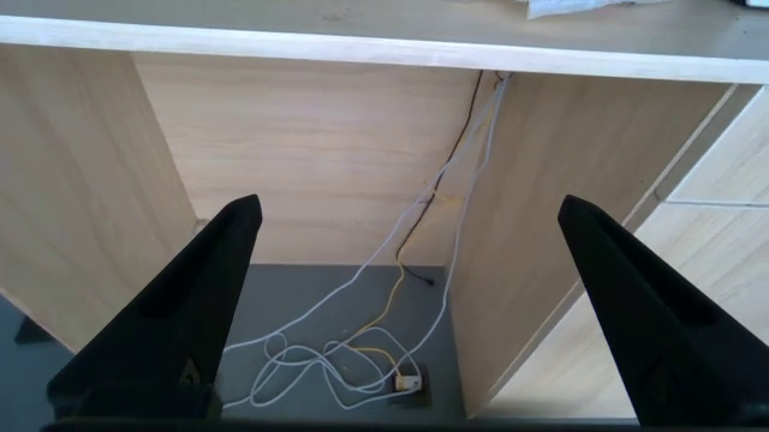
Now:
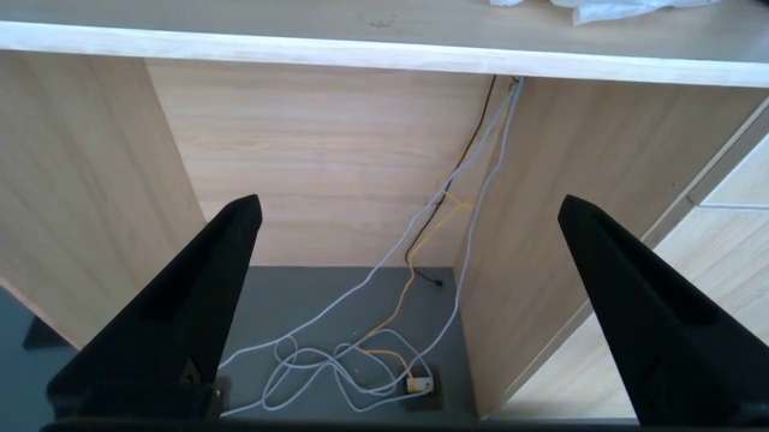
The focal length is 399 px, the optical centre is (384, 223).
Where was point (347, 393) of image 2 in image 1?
[335, 390]
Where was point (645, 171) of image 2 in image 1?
[617, 167]
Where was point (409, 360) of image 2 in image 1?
[397, 358]
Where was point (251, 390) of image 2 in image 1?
[239, 386]
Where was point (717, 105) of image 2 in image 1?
[682, 101]
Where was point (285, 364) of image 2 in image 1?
[274, 361]
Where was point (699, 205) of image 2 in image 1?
[665, 201]
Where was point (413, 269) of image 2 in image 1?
[403, 267]
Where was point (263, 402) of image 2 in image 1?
[251, 399]
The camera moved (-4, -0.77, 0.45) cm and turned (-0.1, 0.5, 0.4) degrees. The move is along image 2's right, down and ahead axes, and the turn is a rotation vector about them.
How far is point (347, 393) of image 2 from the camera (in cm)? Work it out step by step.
In image 1: (335, 390)
Lens distortion: small
Corrected for the turn = (335, 390) rotated by (0.1, -0.5, -0.4) degrees = (333, 390)
Shift in x = 333 - 347 = -14 px
Pixels from centre = 333 - 384 = -51 px
Depth = (focal length * move right - pixels from centre * move ahead) / shift = (399 * (-4) - (-51) * 0.45) / (-14) = (-1596 - (-22.95)) / (-14) = -1573.05 / (-14) = 112.4 cm
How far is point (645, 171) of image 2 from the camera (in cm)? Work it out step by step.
In image 1: (617, 167)
Lens distortion: small
Corrected for the turn = (617, 167) rotated by (0.1, -0.5, -0.4) degrees = (612, 165)
Shift in x = 612 - 645 = -33 px
Pixels from centre = 612 - 384 = 228 px
Depth = (focal length * move right - pixels from centre * move ahead) / shift = (399 * (-4) - 228 * 0.45) / (-33) = (-1596 - 102.6) / (-33) = -1698.6 / (-33) = 51.5 cm
